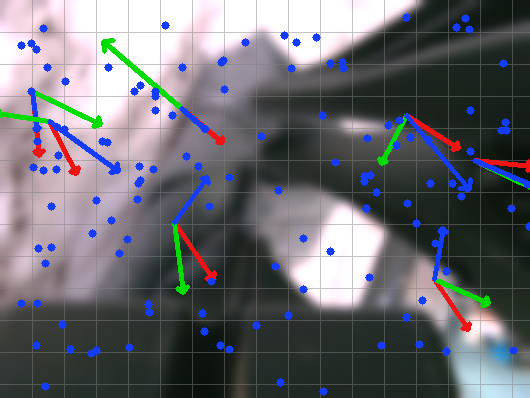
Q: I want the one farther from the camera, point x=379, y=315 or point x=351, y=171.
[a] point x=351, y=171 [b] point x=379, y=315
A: [a] point x=351, y=171
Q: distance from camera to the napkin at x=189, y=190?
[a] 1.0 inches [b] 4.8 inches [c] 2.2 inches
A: [b] 4.8 inches
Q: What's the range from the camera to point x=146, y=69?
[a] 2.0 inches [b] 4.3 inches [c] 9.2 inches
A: [b] 4.3 inches
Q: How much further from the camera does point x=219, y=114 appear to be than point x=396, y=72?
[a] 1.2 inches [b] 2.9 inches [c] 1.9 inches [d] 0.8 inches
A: [c] 1.9 inches
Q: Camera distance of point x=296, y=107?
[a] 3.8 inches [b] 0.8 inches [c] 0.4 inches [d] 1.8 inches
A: [a] 3.8 inches
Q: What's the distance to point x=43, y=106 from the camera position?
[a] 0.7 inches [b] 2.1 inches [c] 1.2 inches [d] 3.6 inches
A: [d] 3.6 inches
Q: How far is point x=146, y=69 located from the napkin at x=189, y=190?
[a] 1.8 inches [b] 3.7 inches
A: [a] 1.8 inches
